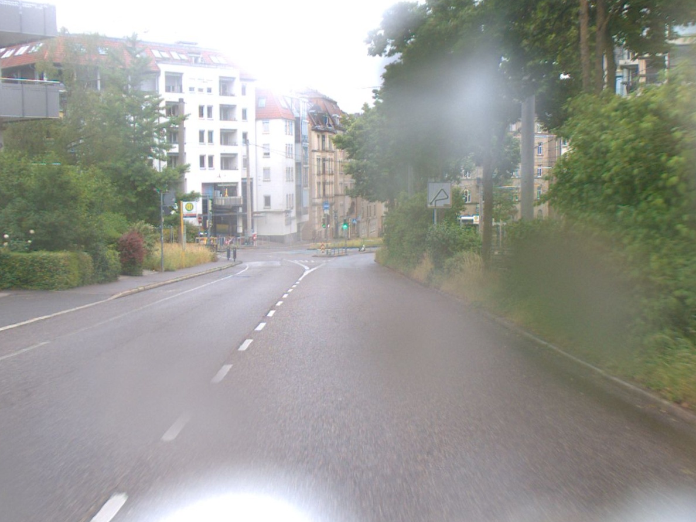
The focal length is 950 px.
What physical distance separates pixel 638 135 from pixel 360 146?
4470 centimetres

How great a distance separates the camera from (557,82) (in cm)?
2220

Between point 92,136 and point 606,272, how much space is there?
56.9m

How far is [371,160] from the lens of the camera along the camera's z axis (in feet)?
173

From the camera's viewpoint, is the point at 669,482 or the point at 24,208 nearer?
the point at 669,482

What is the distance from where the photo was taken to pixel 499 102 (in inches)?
1022

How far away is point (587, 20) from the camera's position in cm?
1583

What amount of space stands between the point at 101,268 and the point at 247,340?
63.0 ft

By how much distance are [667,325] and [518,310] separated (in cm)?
714

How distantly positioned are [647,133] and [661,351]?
6.72 ft

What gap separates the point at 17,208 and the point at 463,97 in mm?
14869

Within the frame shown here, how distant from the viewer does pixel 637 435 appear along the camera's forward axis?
294 inches

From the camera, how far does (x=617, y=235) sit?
11.1 meters

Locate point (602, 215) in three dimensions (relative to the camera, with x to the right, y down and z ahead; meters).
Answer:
(3.06, -0.53, 11.35)

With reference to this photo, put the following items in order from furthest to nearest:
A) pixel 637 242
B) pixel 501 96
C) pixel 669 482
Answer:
pixel 501 96 → pixel 637 242 → pixel 669 482

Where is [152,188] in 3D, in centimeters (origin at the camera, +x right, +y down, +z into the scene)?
(-1198, -424, 5802)

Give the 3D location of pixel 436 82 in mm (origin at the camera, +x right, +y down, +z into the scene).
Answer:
(2198, -4214, 23327)

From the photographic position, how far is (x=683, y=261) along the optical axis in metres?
9.20

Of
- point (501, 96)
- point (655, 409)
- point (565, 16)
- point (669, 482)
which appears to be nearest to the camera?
point (669, 482)

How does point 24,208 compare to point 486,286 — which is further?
point 24,208

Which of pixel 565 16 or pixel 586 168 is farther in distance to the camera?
pixel 565 16

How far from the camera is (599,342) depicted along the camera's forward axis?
36.5 feet

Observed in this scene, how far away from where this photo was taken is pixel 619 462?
671 cm
